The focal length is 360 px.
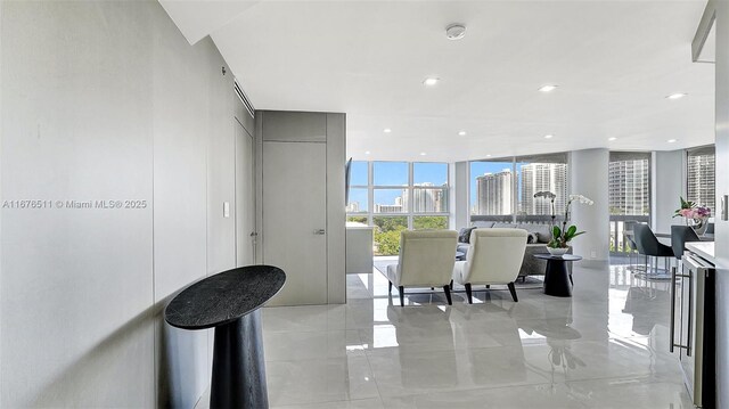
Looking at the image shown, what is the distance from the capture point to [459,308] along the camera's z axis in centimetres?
425

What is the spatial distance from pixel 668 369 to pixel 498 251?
76.3 inches

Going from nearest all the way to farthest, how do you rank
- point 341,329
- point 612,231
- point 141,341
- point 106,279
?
point 106,279 < point 141,341 < point 341,329 < point 612,231

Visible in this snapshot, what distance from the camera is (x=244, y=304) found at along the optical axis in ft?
5.06

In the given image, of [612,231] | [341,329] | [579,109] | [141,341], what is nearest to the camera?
[141,341]

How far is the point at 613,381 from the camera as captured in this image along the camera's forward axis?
8.03ft

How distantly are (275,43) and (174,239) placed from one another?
1532 mm

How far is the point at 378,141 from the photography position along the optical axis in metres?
6.45

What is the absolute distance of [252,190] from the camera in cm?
421

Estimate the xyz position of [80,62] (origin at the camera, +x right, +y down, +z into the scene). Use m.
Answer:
(-0.87, -0.44, 1.10)

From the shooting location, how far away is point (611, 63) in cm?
282

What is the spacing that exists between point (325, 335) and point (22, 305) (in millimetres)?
2729

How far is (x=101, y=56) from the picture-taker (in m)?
1.21

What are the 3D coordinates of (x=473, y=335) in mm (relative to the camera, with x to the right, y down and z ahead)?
(1015, 1222, 3336)

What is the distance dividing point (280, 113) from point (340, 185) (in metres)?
1.14

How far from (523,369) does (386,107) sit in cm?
295

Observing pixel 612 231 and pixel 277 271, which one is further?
pixel 612 231

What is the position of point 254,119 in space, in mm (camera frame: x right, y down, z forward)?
(-1322, -1028, 4301)

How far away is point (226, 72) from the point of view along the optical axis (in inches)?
110

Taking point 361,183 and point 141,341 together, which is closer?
point 141,341

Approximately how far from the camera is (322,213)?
175 inches

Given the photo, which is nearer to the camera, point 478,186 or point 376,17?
point 376,17

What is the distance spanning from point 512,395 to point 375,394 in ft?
2.86
